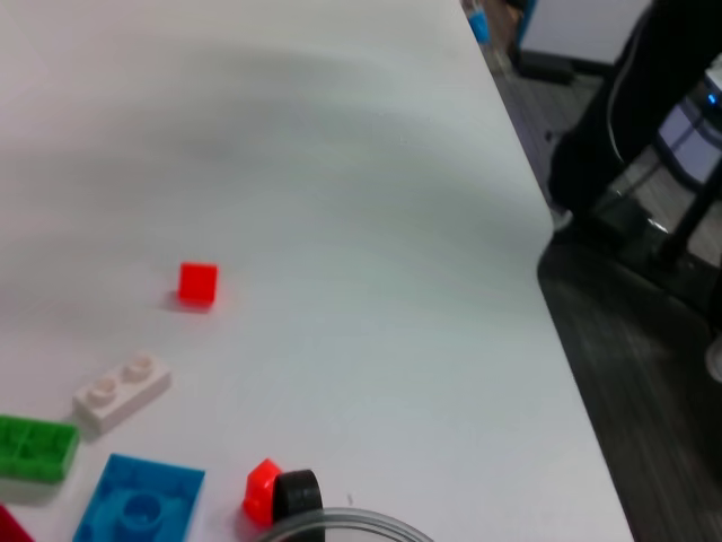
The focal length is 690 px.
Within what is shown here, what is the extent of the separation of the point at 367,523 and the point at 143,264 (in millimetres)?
161

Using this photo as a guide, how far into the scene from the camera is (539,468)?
0.271m

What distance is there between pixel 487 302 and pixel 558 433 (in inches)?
3.05

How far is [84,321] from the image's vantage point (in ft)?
0.945

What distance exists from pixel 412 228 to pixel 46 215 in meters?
0.184

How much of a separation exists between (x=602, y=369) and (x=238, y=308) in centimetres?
102.0

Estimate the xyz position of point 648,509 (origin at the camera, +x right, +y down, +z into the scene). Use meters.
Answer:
(0.424, 0.338, 1.001)

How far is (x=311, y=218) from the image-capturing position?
367 mm

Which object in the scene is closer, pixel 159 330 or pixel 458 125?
pixel 159 330

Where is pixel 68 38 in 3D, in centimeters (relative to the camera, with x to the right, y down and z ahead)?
(-19.3, -16.0, 46.8)

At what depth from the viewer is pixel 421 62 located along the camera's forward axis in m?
0.537

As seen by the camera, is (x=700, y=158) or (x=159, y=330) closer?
(x=159, y=330)

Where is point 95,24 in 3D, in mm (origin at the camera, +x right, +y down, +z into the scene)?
(-184, -179, 493)

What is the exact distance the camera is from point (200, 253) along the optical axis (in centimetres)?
33.1

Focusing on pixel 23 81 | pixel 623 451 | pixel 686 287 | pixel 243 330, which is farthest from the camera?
pixel 686 287

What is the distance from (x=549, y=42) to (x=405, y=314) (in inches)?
76.98

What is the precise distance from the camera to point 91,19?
497 mm

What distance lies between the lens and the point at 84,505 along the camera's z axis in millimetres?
230

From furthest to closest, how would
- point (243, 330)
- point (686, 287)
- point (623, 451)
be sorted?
point (686, 287)
point (623, 451)
point (243, 330)

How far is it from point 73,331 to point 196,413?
2.56 inches

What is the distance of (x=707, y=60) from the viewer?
1.055 meters

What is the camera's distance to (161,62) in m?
0.468

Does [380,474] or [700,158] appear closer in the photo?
[380,474]
